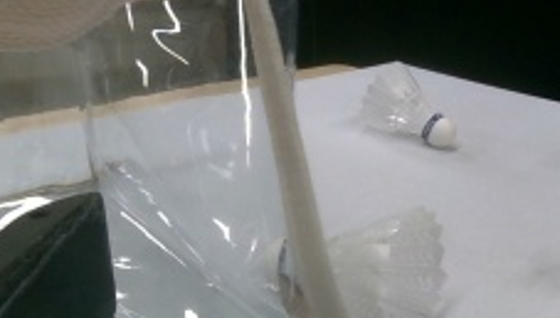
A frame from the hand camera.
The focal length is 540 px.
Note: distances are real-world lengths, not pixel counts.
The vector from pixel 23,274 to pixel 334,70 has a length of 711 mm.
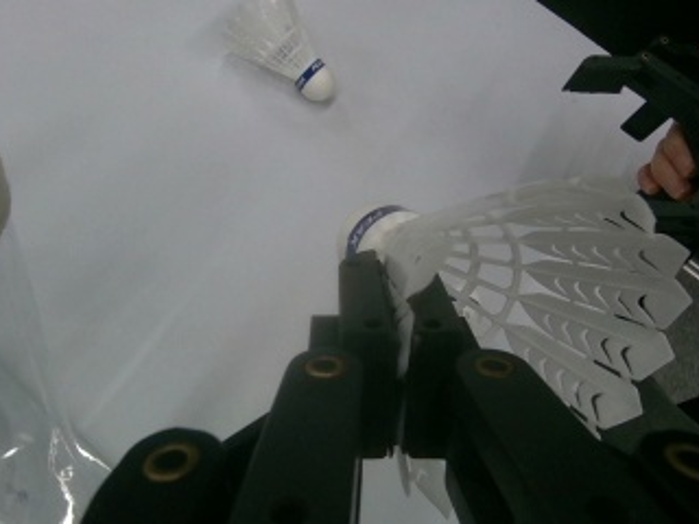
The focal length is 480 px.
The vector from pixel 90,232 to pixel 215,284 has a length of 80 mm.
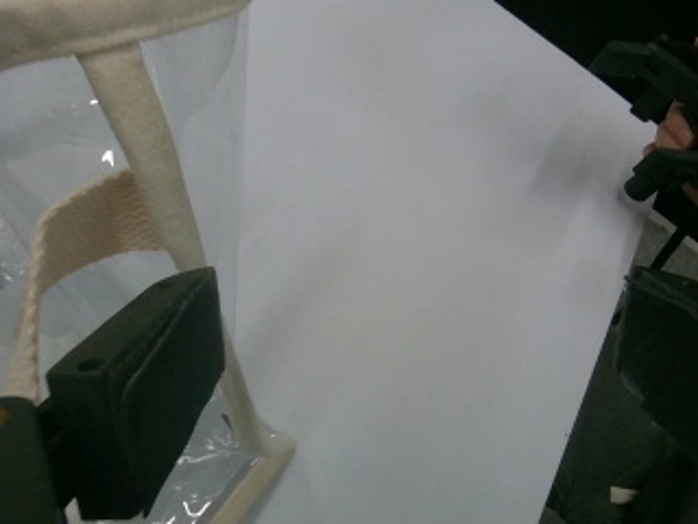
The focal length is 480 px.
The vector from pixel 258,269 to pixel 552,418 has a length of 209 mm.
